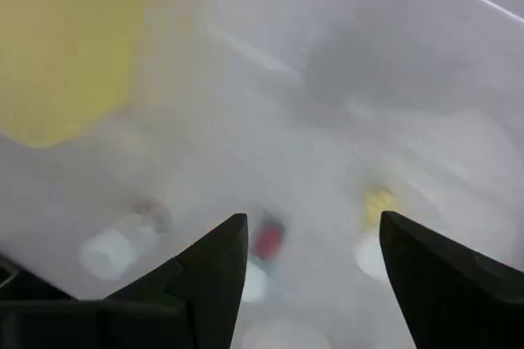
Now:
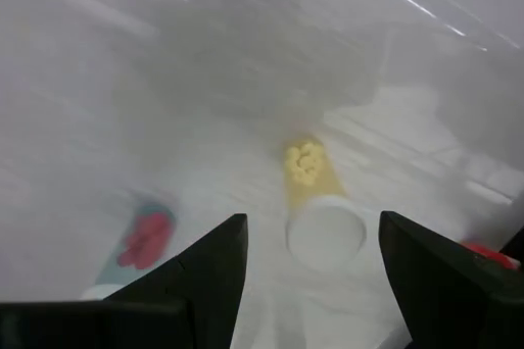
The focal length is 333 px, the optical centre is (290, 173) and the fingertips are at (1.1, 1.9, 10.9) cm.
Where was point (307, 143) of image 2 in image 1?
[383, 191]
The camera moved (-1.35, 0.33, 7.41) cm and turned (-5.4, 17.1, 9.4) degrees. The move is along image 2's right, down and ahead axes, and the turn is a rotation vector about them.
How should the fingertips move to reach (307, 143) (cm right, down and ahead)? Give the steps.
Match in image 1: (383, 191)
Lens distortion: small
With the camera's turn undone = (383, 191) rotated by (5.4, -17.1, -9.4) degrees = (281, 153)
Parallax in x = 281 - 307 = -26 px
Pixels from centre = 281 - 290 = -9 px
Depth = (focal length × move right - pixels from centre × move ahead) / parallax = (333 × (-1.35) - (-9) × 7.41) / (-26) = (-449.55 - (-66.69)) / (-26) = -382.86 / (-26) = 14.7 cm
Right of the camera = (x - centre x) × depth / focal length = (307 - 290) × 14.7 / 333 = 0.8 cm
Down from the camera = (y - centre y) × depth / focal length = (143 - 173) × 14.7 / 333 = -1.3 cm
Offset = (right, down, depth) - fingertips = (0.8, -1.3, 14.7) - (1.1, 1.9, 10.9) = (-0.3, -3.2, 3.8) cm
If I closed now, would that point be between the fingertips? no
